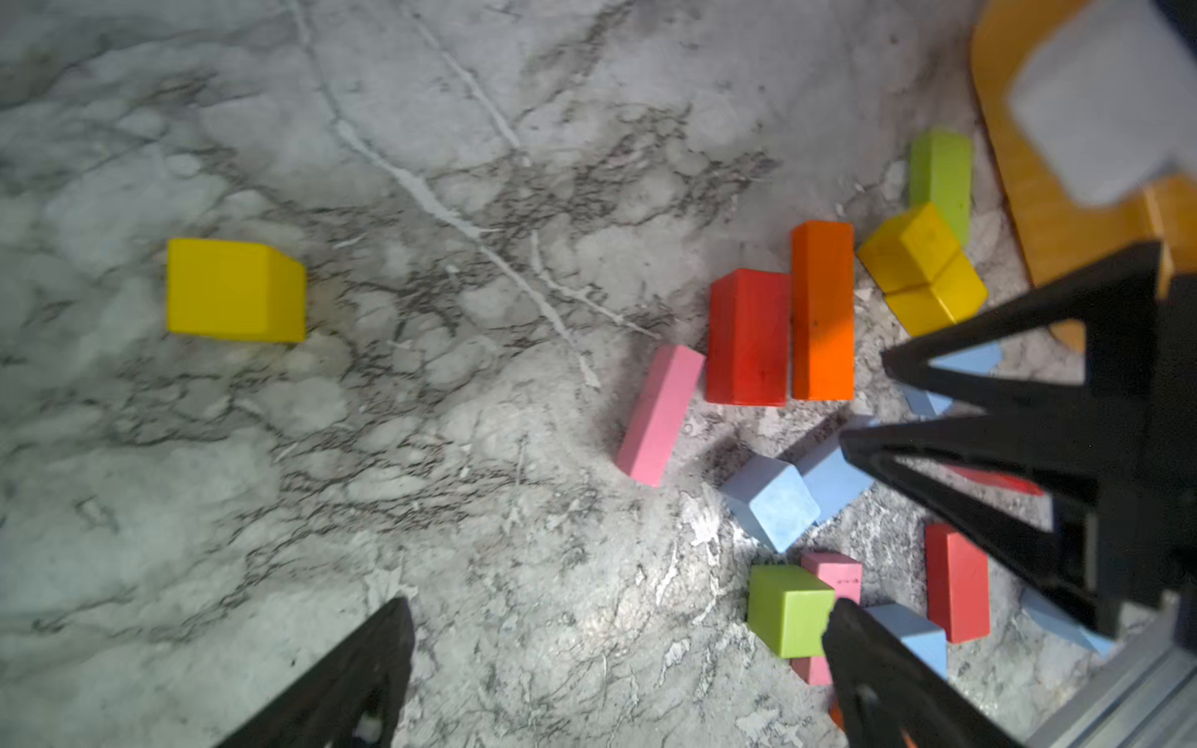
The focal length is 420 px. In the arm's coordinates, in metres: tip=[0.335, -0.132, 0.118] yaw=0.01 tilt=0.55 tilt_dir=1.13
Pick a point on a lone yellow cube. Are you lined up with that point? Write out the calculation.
Lone yellow cube: pixel (234, 292)
Where the gripper would land: (554, 499)
Offset right in the image ≈ -0.111 m
Offset up in the image ≈ 0.080 m
Image right, in the arm's axes = (cos(yaw), sin(yaw)) = (cos(0.01), sin(0.01)) = (1.000, 0.010)
Image up, in the arm's axes = (-sin(yaw), cos(yaw)) = (-0.010, 1.000)
Move = offset right * image right + offset up * image up = -0.111 * (1.000, 0.010) + 0.080 * (-0.010, 1.000) = (-0.112, 0.079) m
Goal = tip + move = (0.335, -0.132) + (-0.112, 0.079) = (0.223, -0.053) m
Distance to move = sqrt((-0.112)^2 + 0.079^2) = 0.137 m
Lined up (within 0.02 m)? 0.137 >= 0.02, so no
